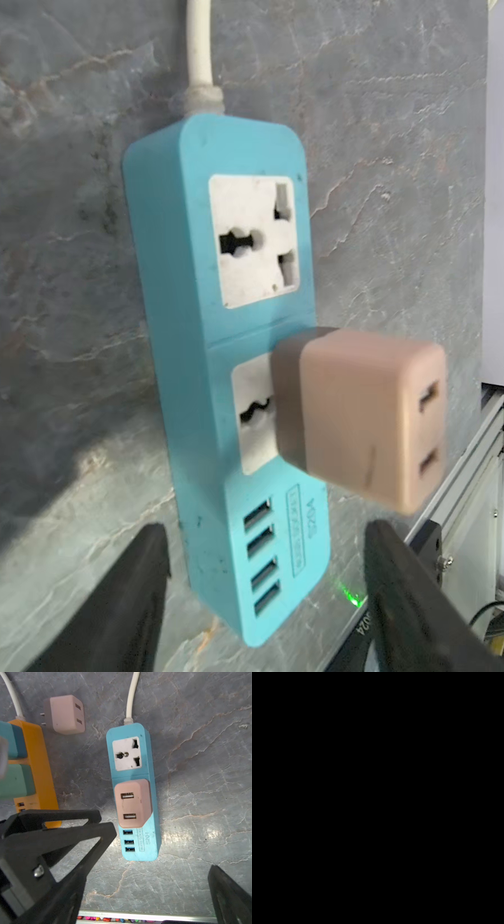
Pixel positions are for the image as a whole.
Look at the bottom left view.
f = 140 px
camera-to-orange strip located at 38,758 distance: 21.5 cm.
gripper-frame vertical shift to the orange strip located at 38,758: 3.4 cm up.
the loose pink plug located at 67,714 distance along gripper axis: 14.8 cm.
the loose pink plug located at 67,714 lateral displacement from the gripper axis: 10.1 cm to the left.
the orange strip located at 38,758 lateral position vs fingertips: 16.1 cm to the left.
